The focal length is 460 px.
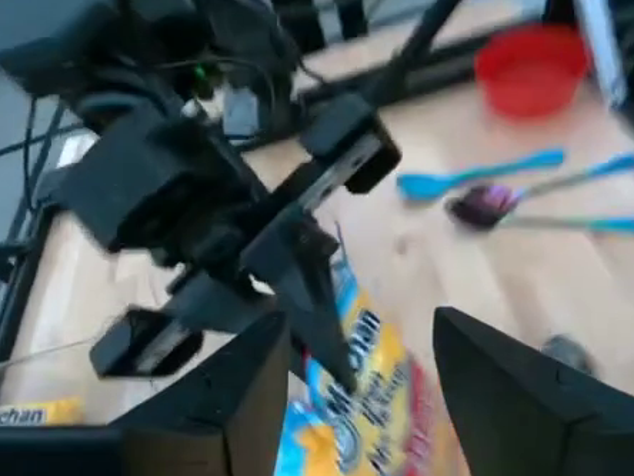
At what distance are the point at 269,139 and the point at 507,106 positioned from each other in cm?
29.9

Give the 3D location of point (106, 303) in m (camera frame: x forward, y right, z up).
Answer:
(0.539, -0.247, -0.077)

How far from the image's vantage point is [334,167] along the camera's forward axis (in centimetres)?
20.5

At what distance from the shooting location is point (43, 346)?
52.5cm

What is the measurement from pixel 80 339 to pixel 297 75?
46.8 centimetres

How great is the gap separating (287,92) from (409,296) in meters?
0.331

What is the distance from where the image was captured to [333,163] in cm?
20.2

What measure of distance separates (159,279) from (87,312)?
9.3cm

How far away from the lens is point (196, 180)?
18.5cm

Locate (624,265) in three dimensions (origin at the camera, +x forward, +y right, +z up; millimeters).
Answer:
(400, 268, -24)

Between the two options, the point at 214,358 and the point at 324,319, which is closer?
the point at 214,358

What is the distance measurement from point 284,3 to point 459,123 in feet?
1.414

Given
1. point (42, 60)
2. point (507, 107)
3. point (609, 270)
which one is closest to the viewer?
point (42, 60)

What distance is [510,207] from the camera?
18.13 inches

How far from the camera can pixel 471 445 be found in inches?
3.38

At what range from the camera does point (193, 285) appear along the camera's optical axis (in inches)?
8.24

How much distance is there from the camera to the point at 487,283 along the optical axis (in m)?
0.426

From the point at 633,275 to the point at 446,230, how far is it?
0.165 m

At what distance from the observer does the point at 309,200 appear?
215 mm

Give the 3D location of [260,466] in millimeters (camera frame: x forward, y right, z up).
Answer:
(76, -9, -38)

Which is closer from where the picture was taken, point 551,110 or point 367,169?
point 367,169

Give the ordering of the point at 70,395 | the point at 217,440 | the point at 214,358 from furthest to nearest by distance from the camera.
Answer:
the point at 70,395, the point at 214,358, the point at 217,440

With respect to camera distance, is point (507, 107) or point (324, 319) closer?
point (324, 319)
